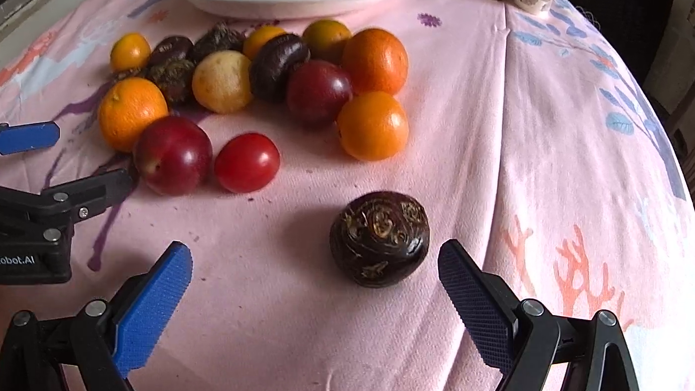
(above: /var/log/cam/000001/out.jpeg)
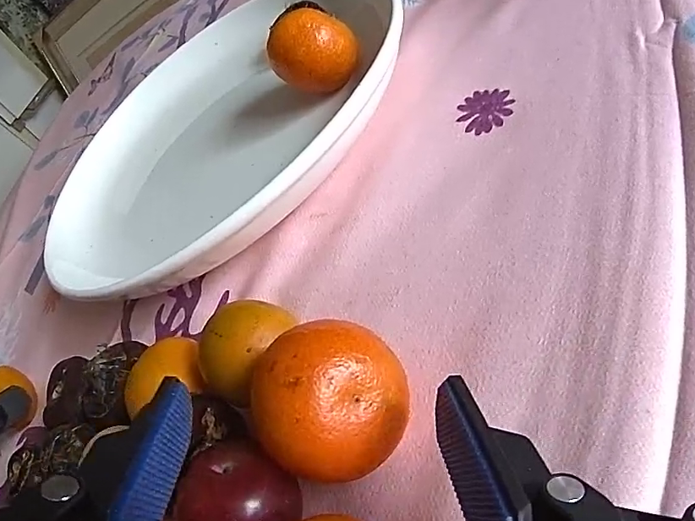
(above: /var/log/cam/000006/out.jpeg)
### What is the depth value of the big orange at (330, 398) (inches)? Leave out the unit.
5

